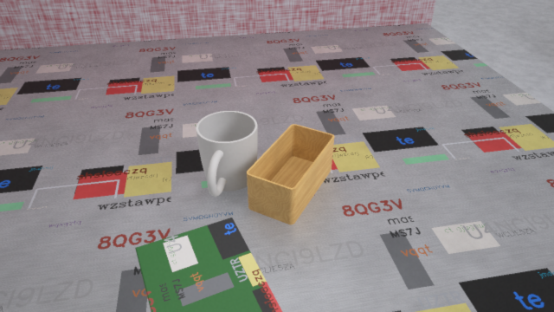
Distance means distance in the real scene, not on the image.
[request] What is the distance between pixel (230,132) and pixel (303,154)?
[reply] about 0.104 meters
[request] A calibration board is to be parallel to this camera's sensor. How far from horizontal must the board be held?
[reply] about 54°
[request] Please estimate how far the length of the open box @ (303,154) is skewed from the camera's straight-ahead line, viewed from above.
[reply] about 28°
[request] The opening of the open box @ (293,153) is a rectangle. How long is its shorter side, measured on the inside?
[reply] about 0.057 meters
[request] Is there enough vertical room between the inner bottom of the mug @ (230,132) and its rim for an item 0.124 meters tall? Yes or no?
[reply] no
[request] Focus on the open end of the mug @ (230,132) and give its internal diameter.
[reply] about 0.069 meters
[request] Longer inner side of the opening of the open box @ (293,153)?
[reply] about 0.118 meters
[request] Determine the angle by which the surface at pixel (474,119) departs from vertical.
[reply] about 90°
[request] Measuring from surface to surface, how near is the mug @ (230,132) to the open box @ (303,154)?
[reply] about 0.015 meters
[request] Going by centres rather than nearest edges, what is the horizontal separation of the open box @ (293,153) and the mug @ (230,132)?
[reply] about 0.084 meters
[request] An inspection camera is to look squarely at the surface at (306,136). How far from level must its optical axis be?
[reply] about 0°
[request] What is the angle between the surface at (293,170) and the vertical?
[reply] about 90°
